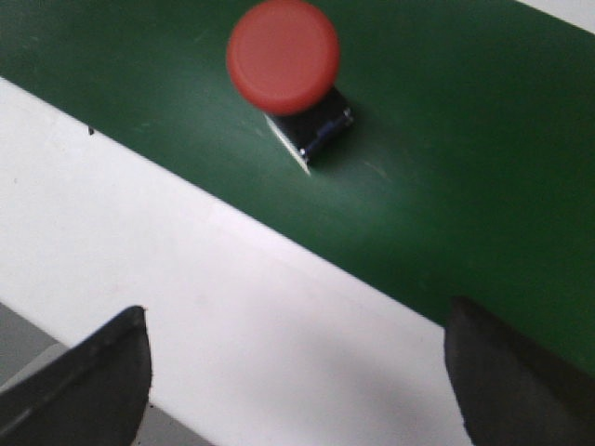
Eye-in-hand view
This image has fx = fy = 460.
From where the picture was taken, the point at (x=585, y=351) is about 201 mm away.
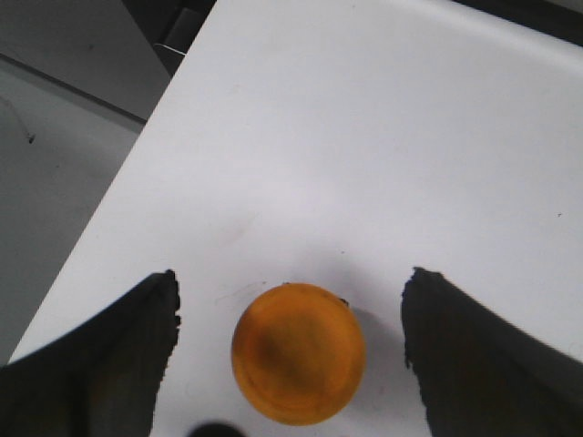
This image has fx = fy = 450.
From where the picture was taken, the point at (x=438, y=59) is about 233 mm away.
